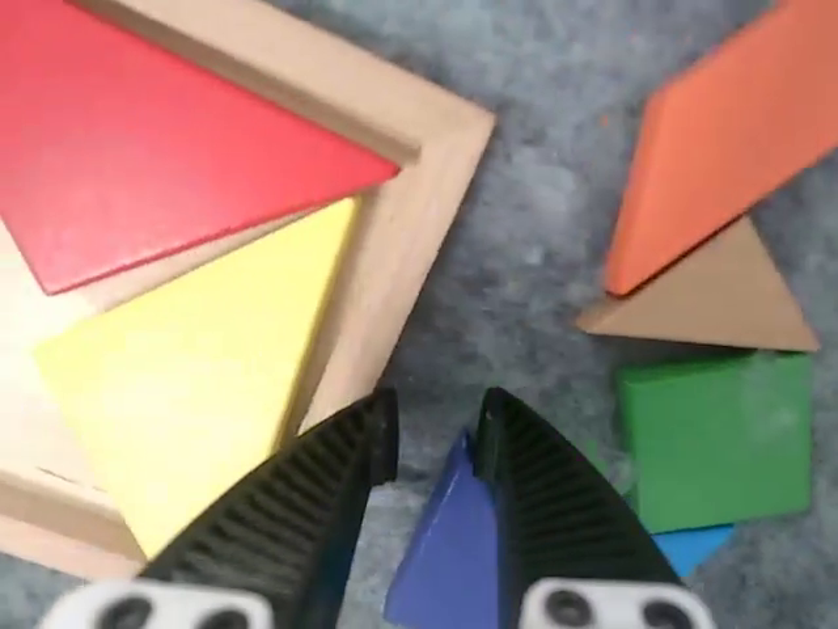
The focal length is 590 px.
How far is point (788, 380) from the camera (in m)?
0.12
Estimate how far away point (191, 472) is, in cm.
12.3
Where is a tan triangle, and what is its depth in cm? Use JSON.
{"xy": [726, 295], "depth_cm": 11.2}
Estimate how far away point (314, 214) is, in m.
0.11
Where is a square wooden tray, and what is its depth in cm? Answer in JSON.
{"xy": [59, 523], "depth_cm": 12.6}
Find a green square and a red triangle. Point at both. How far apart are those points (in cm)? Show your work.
Green square: at (720, 429), depth: about 11.9 cm
Red triangle: at (138, 157), depth: about 10.5 cm
Gap in the image plane: about 12.1 cm
Depth gap = 11.9 - 10.5 = 1.4 cm
Distance = sqrt(gap in the image plane^2 + depth gap^2) = sqrt(12.1^2 + 1.4^2) = 12.2 cm
